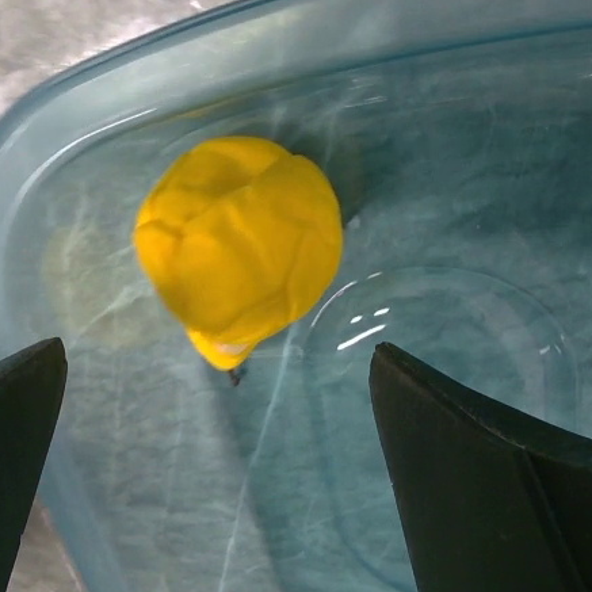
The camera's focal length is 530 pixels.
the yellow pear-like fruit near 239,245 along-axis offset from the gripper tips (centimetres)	1.6
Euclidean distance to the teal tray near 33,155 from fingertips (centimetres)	12.6
